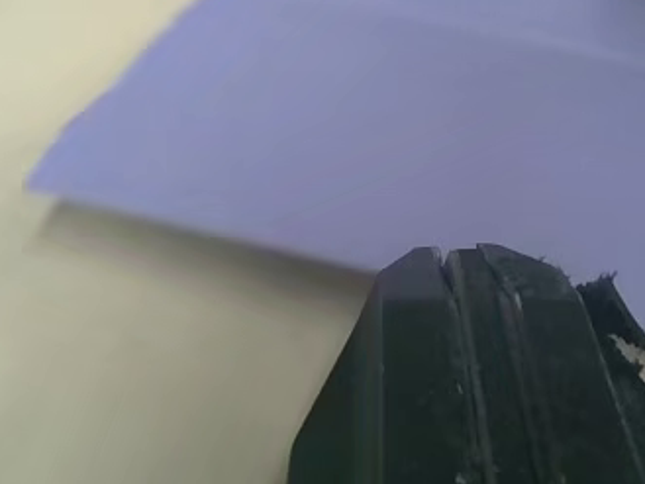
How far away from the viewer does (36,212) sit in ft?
0.404

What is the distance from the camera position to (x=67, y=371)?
0.362 ft

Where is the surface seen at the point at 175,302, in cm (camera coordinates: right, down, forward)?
(-2.1, 0.9, 11.3)

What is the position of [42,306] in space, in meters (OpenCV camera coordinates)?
(-0.040, 0.009, 0.116)

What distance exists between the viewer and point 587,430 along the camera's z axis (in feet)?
0.195

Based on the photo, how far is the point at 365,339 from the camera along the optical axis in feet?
0.230

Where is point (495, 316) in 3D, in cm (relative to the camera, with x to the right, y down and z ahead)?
(1.5, 0.7, 6.9)

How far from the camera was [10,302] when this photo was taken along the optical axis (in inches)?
4.60

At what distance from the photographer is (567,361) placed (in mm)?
64

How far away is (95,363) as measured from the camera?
0.110 m

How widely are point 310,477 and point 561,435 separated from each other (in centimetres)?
2.0

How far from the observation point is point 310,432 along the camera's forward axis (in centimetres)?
6.8

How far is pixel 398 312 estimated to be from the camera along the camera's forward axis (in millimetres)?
70
